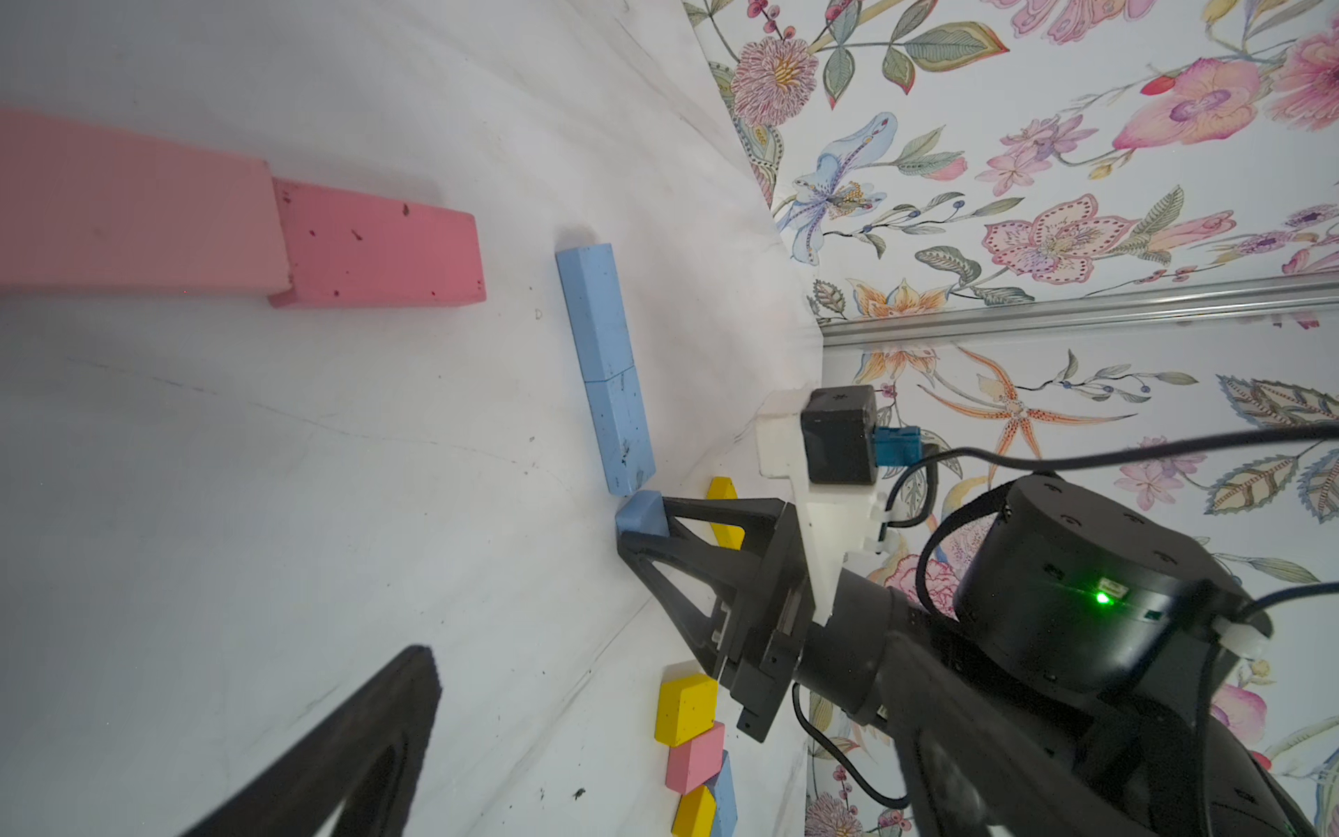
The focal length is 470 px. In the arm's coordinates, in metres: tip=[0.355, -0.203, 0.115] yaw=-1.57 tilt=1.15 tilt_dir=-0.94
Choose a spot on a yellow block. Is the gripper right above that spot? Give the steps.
Yellow block: pixel (685, 716)
Spot straight below the gripper: (368, 599)
Offset right in the image ≈ 0.193 m
Offset up in the image ≈ -0.112 m
Image right, in the arm's axes = (cos(yaw), sin(yaw)) = (cos(-1.57), sin(-1.57)) = (0.001, -1.000)
Image up, in the arm's axes = (-sin(yaw), cos(yaw)) = (1.000, 0.001)
Move = offset right × image right + offset up × image up = 0.193 × (0.001, -1.000) + (-0.112) × (1.000, 0.001) = (-0.112, -0.193) m
New position = tip + move = (0.355, -0.203) + (-0.112, -0.193) = (0.243, -0.396) m
Length of the move = √((-0.112)² + (-0.193)²) = 0.223 m
Lined up (within 0.02 m)? 0.223 ≥ 0.02, so no
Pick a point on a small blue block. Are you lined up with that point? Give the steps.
Small blue block: pixel (722, 782)
Spot straight below the gripper: (368, 599)
Offset right in the image ≈ 0.254 m
Offset up in the image ≈ -0.181 m
Image right, in the arm's axes = (cos(yaw), sin(yaw)) = (cos(-1.57), sin(-1.57)) = (0.001, -1.000)
Image up, in the arm's axes = (-sin(yaw), cos(yaw)) = (1.000, 0.001)
Move = offset right × image right + offset up × image up = 0.254 × (0.001, -1.000) + (-0.181) × (1.000, 0.001) = (-0.181, -0.254) m
New position = tip + move = (0.355, -0.203) + (-0.181, -0.254) = (0.174, -0.457) m
Length of the move = √((-0.181)² + (-0.254)²) = 0.312 m
Lined up (within 0.02 m)? 0.312 ≥ 0.02, so no
